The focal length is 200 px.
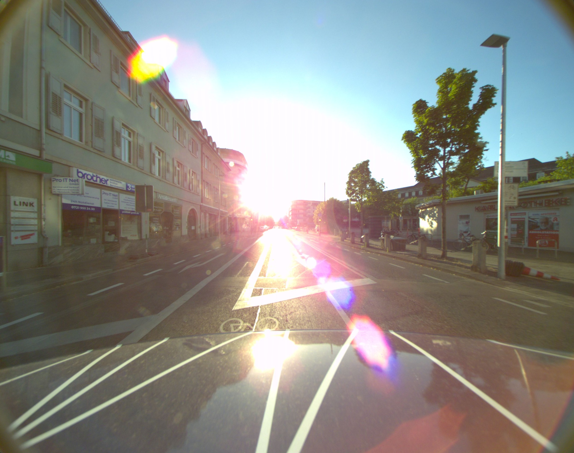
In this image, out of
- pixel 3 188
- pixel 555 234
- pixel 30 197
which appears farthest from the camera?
pixel 555 234

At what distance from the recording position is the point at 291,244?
16.8 m

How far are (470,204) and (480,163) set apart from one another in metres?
12.5

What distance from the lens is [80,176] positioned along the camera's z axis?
8.45 meters

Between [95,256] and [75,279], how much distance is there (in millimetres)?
3719

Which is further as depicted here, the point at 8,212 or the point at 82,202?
the point at 82,202

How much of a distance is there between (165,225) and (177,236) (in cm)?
227

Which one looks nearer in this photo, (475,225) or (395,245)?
(395,245)

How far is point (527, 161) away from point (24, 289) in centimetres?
12172

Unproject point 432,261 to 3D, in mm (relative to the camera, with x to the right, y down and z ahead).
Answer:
(6306, 1446, 8831)

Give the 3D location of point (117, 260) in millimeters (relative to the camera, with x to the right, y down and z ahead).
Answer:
(-7990, 1494, 9448)

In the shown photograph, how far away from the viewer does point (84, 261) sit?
871 centimetres

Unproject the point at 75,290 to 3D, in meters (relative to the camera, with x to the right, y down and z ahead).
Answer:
(-5.75, 1.67, 5.44)

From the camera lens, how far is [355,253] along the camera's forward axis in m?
12.6

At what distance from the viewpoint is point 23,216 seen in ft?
21.8

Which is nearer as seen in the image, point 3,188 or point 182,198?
point 3,188

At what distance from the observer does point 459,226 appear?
17816 mm

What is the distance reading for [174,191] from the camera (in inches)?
650

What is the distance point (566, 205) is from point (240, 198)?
48303 millimetres

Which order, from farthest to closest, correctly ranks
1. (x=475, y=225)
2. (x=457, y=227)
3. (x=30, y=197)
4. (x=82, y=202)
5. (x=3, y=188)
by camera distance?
(x=457, y=227)
(x=475, y=225)
(x=82, y=202)
(x=30, y=197)
(x=3, y=188)

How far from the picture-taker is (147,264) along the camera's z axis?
29.2 feet

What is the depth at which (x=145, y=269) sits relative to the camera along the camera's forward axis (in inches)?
320

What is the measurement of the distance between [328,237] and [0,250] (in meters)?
26.8
